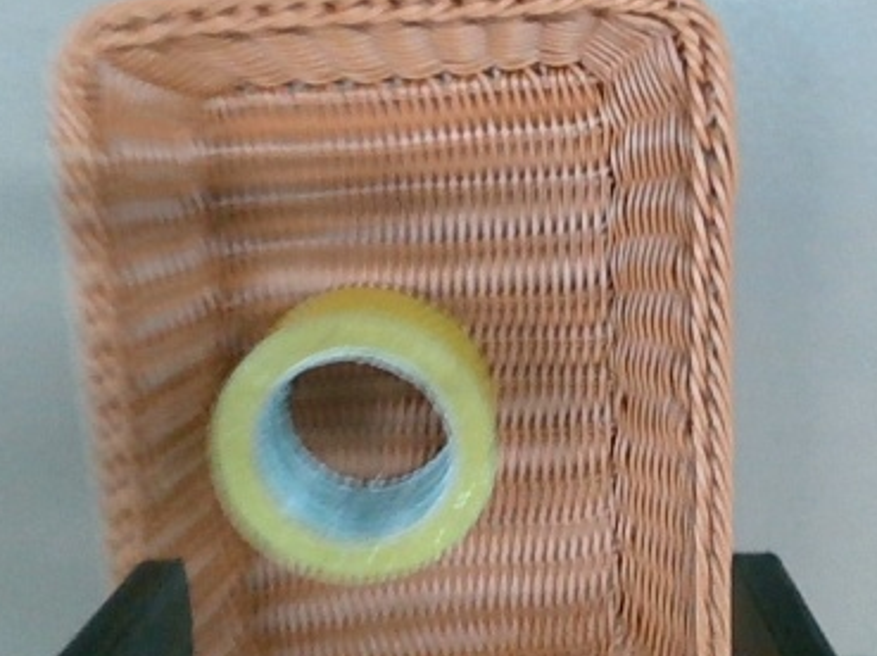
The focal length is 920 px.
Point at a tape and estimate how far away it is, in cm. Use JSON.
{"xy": [329, 524], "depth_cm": 37.1}
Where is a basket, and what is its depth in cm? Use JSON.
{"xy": [502, 150], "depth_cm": 38.6}
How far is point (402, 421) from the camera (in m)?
0.407
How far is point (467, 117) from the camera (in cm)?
38.2
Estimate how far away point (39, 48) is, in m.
0.387
